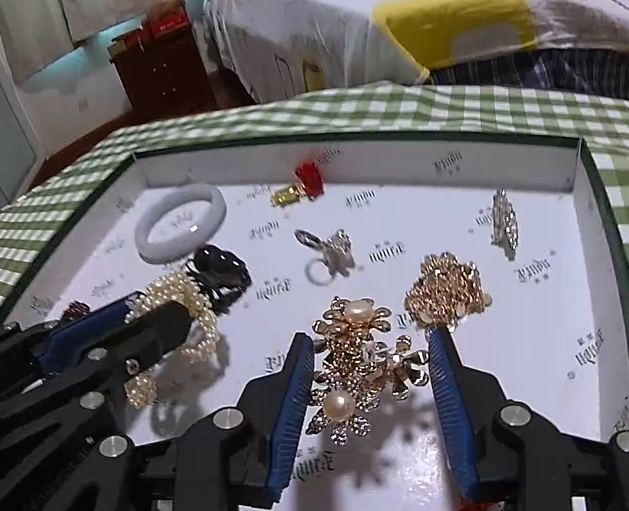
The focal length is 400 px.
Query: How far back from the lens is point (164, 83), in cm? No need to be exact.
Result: Measured from the camera, point (164, 83) is 183 cm away.
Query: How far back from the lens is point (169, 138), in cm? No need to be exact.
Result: Measured from the camera, point (169, 138) is 38 cm away.
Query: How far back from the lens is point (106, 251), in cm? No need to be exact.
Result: Measured from the camera, point (106, 251) is 27 cm away.
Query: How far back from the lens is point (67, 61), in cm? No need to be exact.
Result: Measured from the camera, point (67, 61) is 180 cm away.
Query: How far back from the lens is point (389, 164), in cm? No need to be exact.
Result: Measured from the camera, point (389, 164) is 22 cm away.
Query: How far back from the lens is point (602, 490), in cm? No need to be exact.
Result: Measured from the camera, point (602, 490) is 5 cm away.
